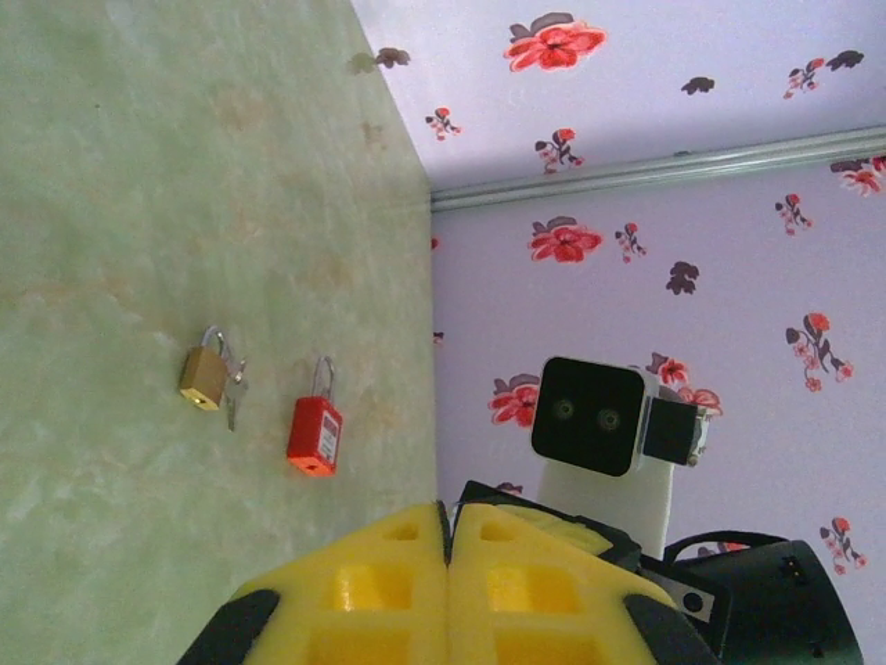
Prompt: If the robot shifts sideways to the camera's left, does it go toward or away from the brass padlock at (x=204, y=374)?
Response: toward

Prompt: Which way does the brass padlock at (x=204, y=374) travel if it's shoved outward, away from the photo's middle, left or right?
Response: left

